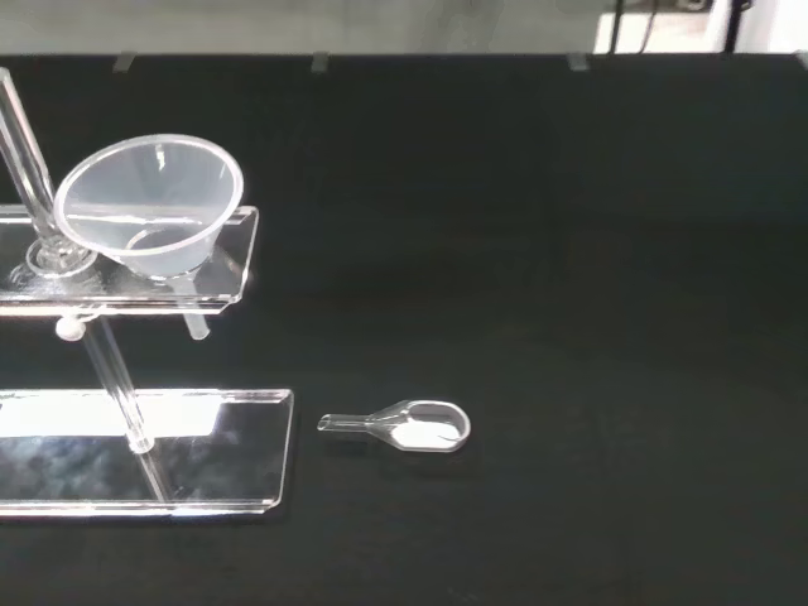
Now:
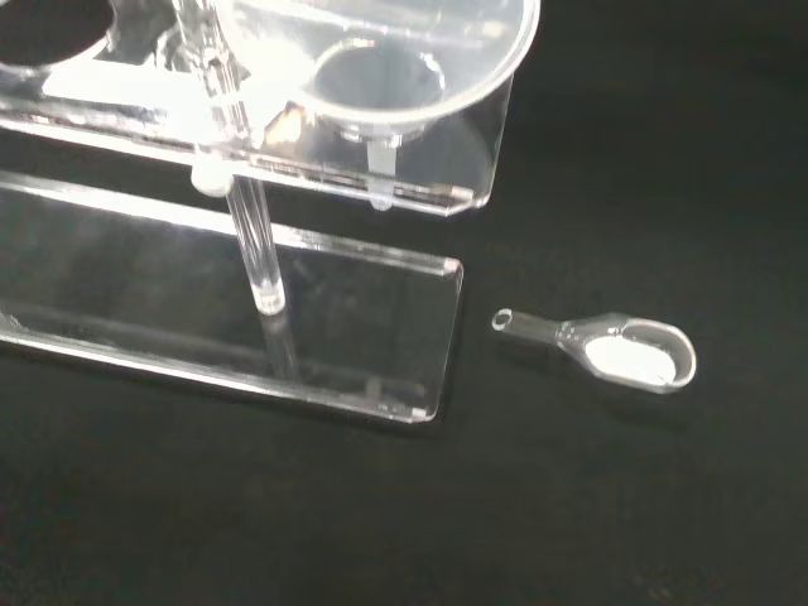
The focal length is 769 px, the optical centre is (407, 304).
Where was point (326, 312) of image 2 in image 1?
[189, 445]
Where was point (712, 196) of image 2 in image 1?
[474, 315]
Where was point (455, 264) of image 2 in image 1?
[287, 392]
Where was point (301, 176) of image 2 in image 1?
[131, 306]
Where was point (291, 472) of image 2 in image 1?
[167, 567]
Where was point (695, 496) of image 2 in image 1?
[484, 521]
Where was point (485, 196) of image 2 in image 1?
[242, 297]
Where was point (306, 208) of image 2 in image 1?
[168, 375]
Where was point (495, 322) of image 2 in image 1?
[319, 425]
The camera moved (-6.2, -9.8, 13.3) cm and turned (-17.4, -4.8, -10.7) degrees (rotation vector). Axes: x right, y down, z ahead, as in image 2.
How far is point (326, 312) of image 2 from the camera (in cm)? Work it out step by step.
Same point in image 1: (189, 445)
Lens distortion: small
With the camera's turn undone = (189, 445) rotated by (17.4, 4.8, 10.7) degrees = (257, 174)
Shift in y = 174 - 312 = -138 px
Pixels from centre = 174 - 304 = -130 px
Depth = (focal length × move down - pixels from centre × move ahead) / shift = (769 × (-9.8) - (-130) × 13.3) / (-138) = (-7536.2 - (-1729)) / (-138) = -5807.2 / (-138) = 42.1 cm
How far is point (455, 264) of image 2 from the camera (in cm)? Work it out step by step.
Same point in image 1: (287, 392)
Lens distortion: small
With the camera's turn undone = (287, 392) rotated by (17.4, 4.8, 10.7) degrees = (359, 140)
Shift in y = 140 - 264 = -124 px
Pixels from centre = 140 - 304 = -164 px
Depth = (focal length × move down - pixels from centre × move ahead) / shift = (769 × (-9.8) - (-164) × 13.3) / (-124) = (-7536.2 - (-2181.2)) / (-124) = -5355 / (-124) = 43.2 cm
